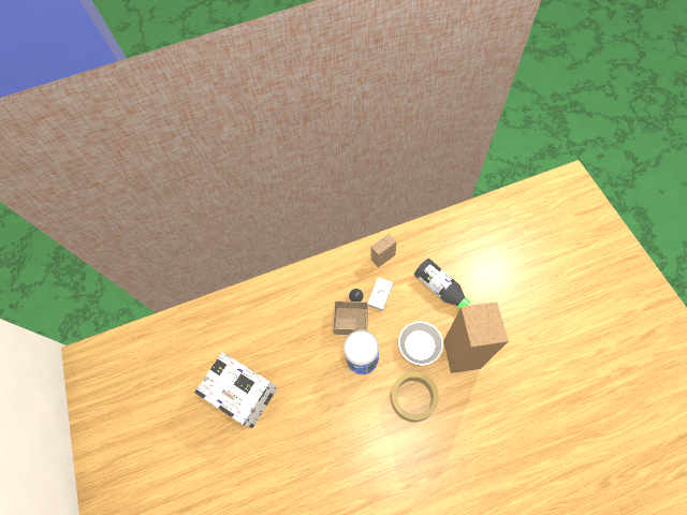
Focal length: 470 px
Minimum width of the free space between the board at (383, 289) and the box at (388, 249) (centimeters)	2.9
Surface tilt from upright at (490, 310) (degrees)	90
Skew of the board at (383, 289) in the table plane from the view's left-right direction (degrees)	68
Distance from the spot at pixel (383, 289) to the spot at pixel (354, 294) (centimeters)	7.4
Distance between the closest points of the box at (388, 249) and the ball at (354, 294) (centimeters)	7.8
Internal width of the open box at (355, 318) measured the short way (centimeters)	6.3
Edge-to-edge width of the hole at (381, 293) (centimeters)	2.0
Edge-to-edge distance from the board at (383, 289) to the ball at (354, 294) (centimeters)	1.4
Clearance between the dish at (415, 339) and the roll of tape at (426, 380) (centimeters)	2.0
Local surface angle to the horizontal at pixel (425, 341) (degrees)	0
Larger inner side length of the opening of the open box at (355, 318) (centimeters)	7.3
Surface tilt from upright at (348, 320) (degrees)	90
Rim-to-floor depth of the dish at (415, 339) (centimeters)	2.0
